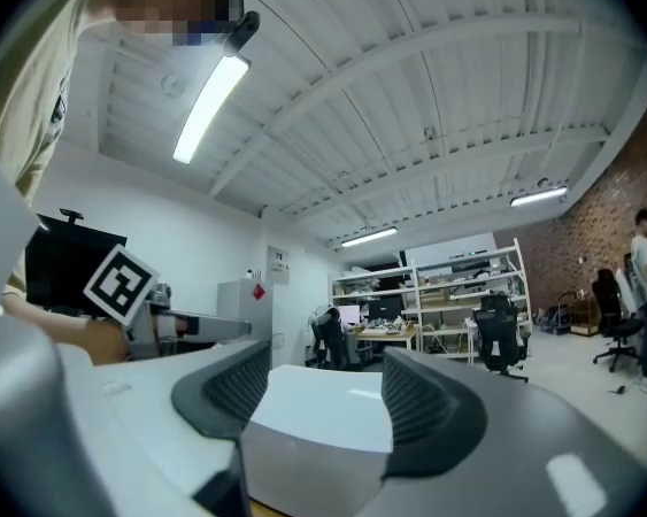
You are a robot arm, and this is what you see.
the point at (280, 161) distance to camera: 7.1 ft.
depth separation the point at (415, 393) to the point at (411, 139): 5.9 ft.
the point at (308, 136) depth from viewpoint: 6.1 ft.
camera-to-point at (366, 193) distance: 8.9 ft.
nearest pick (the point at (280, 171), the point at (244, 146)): The point at (244, 146).
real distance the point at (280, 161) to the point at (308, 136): 1.7 ft.
